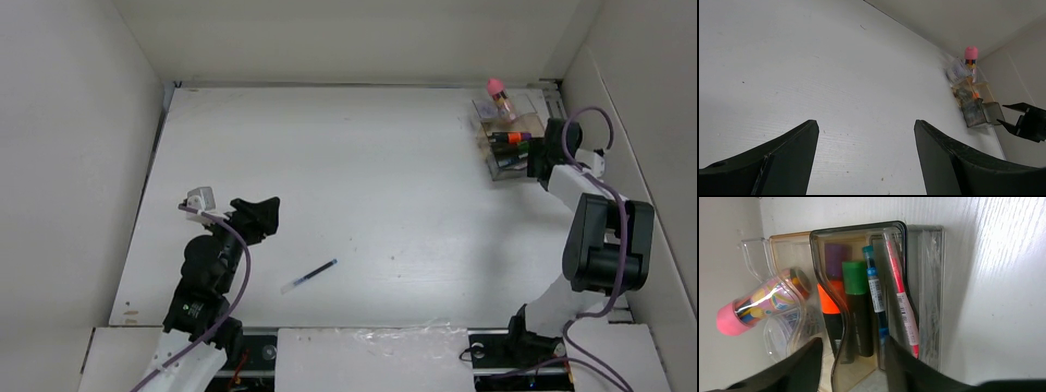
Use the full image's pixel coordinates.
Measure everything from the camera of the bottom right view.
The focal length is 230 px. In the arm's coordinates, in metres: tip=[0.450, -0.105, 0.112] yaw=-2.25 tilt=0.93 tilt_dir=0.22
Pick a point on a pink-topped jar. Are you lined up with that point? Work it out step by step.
Pink-topped jar: at (761, 304)
Going straight down, the gripper lands at: (923, 310)
Gap right in the picture ≈ -0.169 m
Gap up in the picture ≈ -0.015 m (as if seen from straight overhead; perspective puts the point's pixel above the landing spot)
Picture right, in the arm's axes = (cos(yaw), sin(yaw)) = (cos(-2.25), sin(-2.25)) = (-0.628, -0.778)
Picture up, in the arm's axes = (-sin(yaw), cos(yaw)) = (0.778, -0.628)
Move = gap right · picture right + gap up · picture up = -0.169 · (-0.628, -0.778) + (-0.015) · (0.778, -0.628) = (0.094, 0.141) m
Goal = tip + move = (0.450, -0.105) + (0.094, 0.141) = (0.544, 0.036) m
Length of the move = √(0.094² + 0.141²) = 0.169 m
Lined up (within 0.02 m)? 0.169 ≥ 0.02, so no
